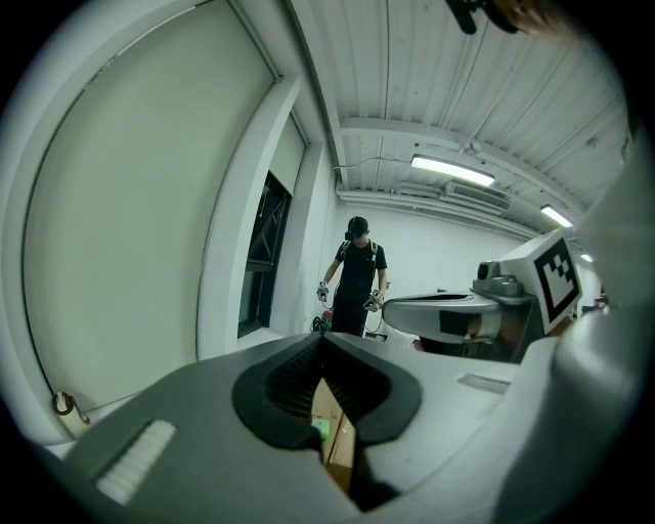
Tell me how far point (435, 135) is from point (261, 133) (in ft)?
5.697

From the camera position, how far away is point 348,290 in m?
1.400

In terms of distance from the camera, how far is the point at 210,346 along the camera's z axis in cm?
66.6

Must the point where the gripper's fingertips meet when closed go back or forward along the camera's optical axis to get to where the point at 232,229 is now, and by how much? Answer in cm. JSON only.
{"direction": "forward", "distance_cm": 57.2}

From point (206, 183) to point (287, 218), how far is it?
95.3 cm

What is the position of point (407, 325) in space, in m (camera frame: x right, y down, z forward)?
(0.076, 0.060, 0.127)

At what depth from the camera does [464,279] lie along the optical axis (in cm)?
250.0

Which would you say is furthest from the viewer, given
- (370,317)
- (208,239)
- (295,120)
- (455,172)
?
(370,317)

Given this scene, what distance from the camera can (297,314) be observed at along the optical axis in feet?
5.289

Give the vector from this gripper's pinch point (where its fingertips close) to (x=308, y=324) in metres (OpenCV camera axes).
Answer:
(-0.258, 0.881, 2.031)

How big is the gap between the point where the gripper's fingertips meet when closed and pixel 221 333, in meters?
0.831

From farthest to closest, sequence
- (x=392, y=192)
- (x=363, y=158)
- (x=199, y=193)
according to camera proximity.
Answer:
(x=392, y=192)
(x=363, y=158)
(x=199, y=193)

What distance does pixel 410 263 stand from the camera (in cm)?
268.9

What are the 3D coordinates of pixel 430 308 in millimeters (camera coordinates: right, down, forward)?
(89, 41, 113)

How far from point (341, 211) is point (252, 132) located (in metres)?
2.318

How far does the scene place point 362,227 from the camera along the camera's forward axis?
4.131 ft

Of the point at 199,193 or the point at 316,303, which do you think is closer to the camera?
the point at 199,193

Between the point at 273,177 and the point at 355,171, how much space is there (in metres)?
1.715

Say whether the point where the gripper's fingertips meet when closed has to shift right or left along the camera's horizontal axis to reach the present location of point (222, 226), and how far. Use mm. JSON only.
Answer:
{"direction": "left", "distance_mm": 534}

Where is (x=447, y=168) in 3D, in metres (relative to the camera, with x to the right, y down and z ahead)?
(1.457, -1.109, 1.390)

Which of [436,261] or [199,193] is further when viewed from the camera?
[436,261]

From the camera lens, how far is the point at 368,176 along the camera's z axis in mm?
2428

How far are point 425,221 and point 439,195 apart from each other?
63.0 cm

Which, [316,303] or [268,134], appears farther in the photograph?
[316,303]

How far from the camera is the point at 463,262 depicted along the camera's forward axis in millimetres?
2520

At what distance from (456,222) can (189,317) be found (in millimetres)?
3953

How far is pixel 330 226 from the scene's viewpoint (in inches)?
97.72
